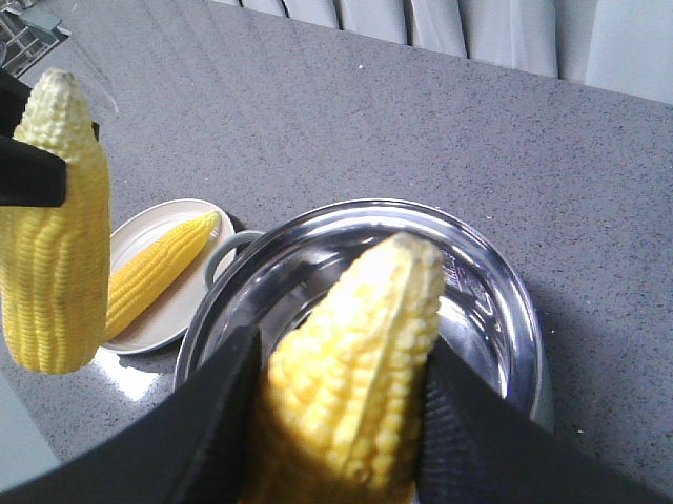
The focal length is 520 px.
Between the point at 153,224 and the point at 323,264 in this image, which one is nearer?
the point at 323,264

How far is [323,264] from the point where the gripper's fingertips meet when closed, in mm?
296

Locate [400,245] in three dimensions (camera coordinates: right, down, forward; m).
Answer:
(0.014, 0.002, 0.114)

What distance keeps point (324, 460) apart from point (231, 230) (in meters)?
0.506

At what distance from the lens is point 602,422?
0.368m

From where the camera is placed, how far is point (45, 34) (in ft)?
3.780

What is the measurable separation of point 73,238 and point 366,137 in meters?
0.439

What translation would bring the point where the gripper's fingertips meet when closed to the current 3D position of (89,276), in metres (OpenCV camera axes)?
(-0.117, -0.010, 0.130)

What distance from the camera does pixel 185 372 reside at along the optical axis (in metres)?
0.352

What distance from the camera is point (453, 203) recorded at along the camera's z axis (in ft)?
1.741

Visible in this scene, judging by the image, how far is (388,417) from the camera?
0.097 m

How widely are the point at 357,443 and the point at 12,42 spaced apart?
4.765ft

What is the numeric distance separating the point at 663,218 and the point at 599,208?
49 millimetres

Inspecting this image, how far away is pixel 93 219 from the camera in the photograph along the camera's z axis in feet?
0.771

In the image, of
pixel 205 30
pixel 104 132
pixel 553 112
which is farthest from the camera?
pixel 205 30

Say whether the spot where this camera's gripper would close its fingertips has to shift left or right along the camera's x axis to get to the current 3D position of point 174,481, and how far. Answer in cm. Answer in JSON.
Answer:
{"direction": "left", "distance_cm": 1.9}

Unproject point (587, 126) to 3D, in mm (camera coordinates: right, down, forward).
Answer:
(256, -111, 532)

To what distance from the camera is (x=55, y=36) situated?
1.123 m

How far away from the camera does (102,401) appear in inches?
20.58

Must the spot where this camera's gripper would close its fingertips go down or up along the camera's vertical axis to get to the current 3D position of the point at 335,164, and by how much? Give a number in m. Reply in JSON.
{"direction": "up", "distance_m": 0.093}

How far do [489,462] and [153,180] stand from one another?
714mm

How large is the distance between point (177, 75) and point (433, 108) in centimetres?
46.5

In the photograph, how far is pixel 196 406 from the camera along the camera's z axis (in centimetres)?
8.1

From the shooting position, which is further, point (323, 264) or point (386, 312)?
point (323, 264)

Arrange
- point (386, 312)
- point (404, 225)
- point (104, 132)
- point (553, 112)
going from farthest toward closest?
point (104, 132) > point (553, 112) > point (404, 225) > point (386, 312)

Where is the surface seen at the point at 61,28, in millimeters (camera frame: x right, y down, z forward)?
(-591, -449, 1132)
